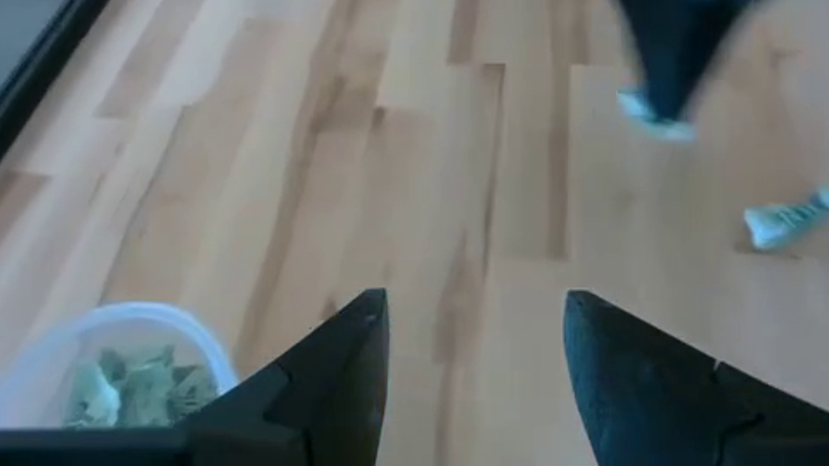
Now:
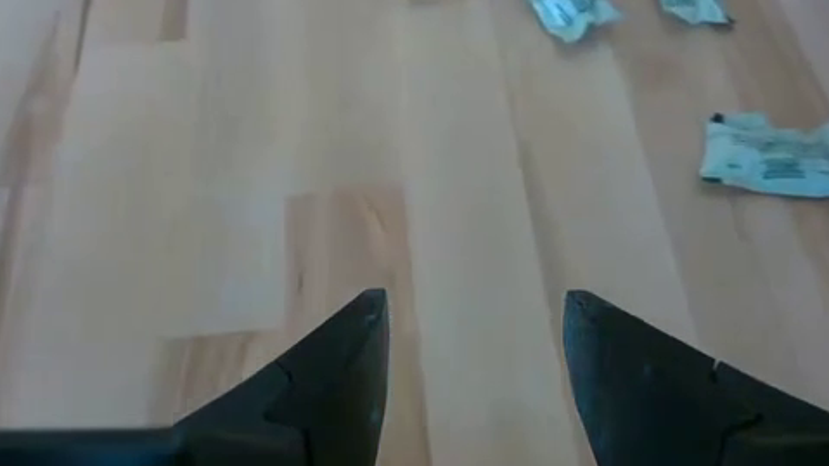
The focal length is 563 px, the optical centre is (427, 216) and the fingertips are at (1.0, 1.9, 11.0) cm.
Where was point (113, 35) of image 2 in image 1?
[512, 250]
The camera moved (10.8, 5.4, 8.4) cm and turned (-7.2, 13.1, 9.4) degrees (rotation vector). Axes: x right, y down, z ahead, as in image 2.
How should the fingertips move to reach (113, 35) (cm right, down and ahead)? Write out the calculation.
Match in image 1: (512, 250)
Lens distortion: small
Without the rotation = (512, 250) rotated by (7.2, -13.1, -9.4) degrees = (382, 175)
Parallax in x = 382 - 113 = 269 px
Pixels from centre = 382 - 427 = -45 px
Depth = (focal length * move right - pixels from centre * move ahead) / parallax = (563 * 10.8 - (-45) * 8.4) / 269 = (6080.4 - (-378)) / 269 = 6458.4 / 269 = 24.0 cm
Right of the camera = (x - centre x) * depth / focal length = (113 - 427) * 24.0 / 563 = -13.4 cm
Down from the camera = (y - centre y) * depth / focal length = (35 - 216) * 24.0 / 563 = -7.7 cm
Offset = (right, down, depth) - fingertips = (-13.4, -7.7, 24.0) - (1.0, 1.9, 11.0) = (-14.4, -9.6, 13.0) cm
Between the fingers? no
